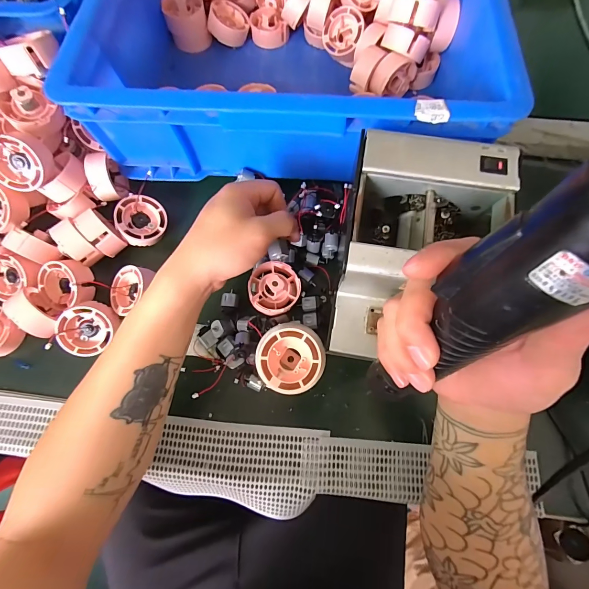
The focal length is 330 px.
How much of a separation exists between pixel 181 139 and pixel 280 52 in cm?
24.6

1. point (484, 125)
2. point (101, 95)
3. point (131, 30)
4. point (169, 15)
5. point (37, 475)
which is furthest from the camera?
point (169, 15)

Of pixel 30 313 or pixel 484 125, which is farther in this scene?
pixel 30 313

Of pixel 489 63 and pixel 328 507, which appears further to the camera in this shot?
pixel 328 507

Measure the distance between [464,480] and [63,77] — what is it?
47.5 cm

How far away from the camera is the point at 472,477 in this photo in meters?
0.242

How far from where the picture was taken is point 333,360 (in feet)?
1.199

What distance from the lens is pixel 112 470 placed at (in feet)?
0.853

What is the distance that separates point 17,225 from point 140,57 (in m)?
0.243

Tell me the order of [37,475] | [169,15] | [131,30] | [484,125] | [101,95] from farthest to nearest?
1. [169,15]
2. [131,30]
3. [101,95]
4. [484,125]
5. [37,475]

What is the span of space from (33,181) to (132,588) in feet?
1.577

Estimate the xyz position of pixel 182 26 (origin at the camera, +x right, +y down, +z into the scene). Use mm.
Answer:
(-152, -366, 433)

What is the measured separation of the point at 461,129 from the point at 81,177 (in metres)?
0.400

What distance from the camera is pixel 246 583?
391 millimetres

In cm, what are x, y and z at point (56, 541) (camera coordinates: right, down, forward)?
(-16.8, 17.5, 23.9)

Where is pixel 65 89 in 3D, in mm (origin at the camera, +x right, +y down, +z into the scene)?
(-207, -186, 292)

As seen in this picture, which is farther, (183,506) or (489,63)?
(183,506)

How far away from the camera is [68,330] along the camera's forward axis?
1.139 feet

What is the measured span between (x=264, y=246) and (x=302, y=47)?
0.381 meters

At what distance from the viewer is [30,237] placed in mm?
353

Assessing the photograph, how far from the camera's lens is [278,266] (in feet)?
1.168

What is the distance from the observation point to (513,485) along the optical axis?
0.239m

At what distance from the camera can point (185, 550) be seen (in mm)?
413
